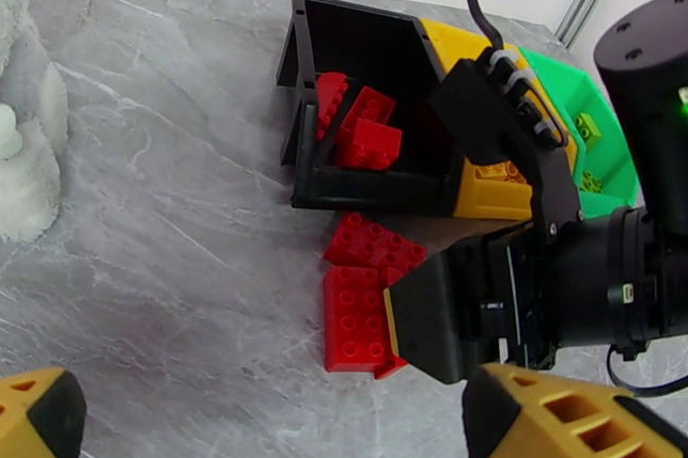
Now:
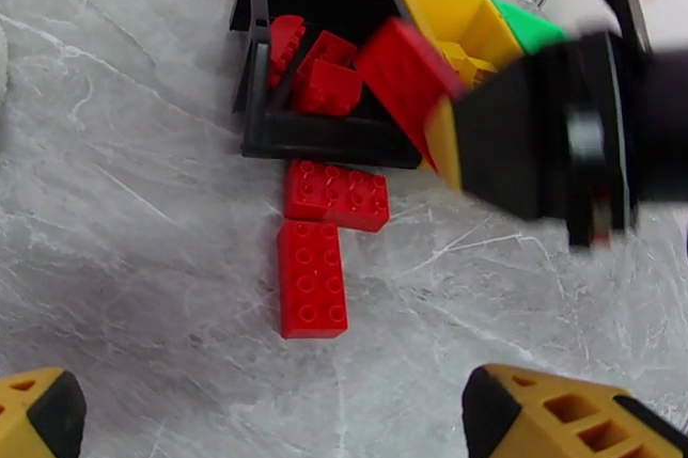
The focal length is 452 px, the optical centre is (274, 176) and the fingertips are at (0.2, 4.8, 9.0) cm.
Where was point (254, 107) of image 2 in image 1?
[303, 163]
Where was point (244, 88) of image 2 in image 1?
[293, 144]
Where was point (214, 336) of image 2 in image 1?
[264, 369]
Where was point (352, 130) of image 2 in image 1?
[391, 183]
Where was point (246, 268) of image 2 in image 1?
[294, 308]
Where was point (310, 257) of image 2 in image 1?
[352, 299]
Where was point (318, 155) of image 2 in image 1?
[361, 206]
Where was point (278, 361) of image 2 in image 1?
[321, 392]
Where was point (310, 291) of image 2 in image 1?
[352, 328]
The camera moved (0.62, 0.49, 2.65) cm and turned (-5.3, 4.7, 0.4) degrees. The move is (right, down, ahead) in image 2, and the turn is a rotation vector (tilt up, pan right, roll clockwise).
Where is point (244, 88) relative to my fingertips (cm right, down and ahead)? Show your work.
In image 1: (293, 144)
Lens distortion: small, but the parallax is too slight for a reliable depth
Estimated depth: about 28.5 cm
Right of the camera = (x - centre x) * depth / focal length = (244 - 274) * 28.5 / 452 = -1.9 cm
Down from the camera = (y - centre y) * depth / focal length = (88 - 176) * 28.5 / 452 = -5.5 cm
Offset = (right, down, depth) - fingertips = (-1.9, -5.5, 28.5) - (0.2, 4.8, 9.0) = (-2.1, -10.3, 19.5) cm
Between the fingers? no
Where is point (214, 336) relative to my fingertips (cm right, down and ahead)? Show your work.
In image 1: (264, 369)
Lens distortion: too large to triangulate
Estimated depth: about 22.5 cm
Right of the camera: about -3.2 cm
Down from the camera: about 8.4 cm
Offset = (right, down, depth) - fingertips = (-3.2, 8.4, 22.5) - (0.2, 4.8, 9.0) = (-3.4, 3.6, 13.5) cm
Between the fingers? no
